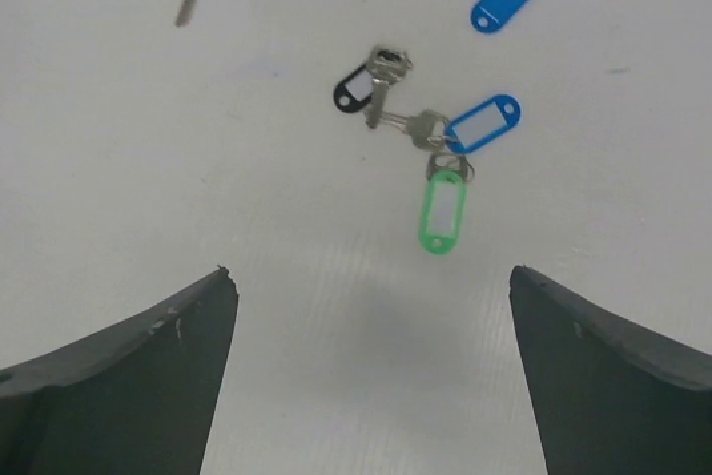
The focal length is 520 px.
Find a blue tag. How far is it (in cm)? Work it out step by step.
Position in the image: (482, 124)
Opposite edges: (447, 145), (518, 103)
Apparent size = sqrt((518 - 447)^2 + (145 - 103)^2) = 82 px
Actual size ≈ 4.9 cm
Distance from the camera = focal length * actual size / apparent size = 520 * 4.9 / 82 = 31.1 cm
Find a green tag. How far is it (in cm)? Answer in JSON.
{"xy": [442, 210], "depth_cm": 30.4}
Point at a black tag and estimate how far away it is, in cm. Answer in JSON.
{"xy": [353, 92], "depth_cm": 31.7}
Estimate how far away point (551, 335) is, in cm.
11.6
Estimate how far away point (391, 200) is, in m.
0.307
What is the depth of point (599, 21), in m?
0.311
